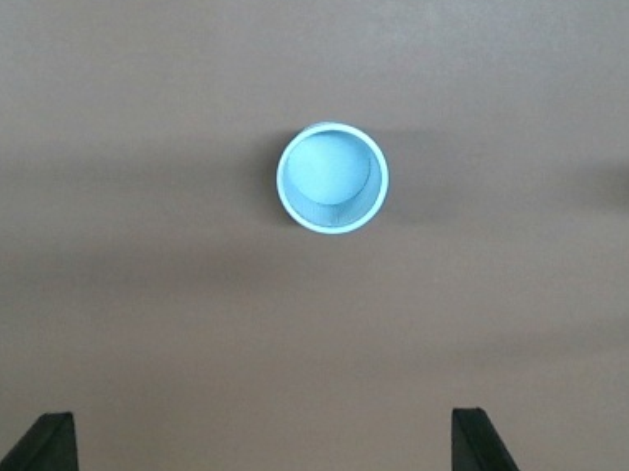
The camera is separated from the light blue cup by 606 millimeters.
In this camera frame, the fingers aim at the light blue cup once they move up.
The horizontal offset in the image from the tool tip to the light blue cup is 40 millimeters to the right.
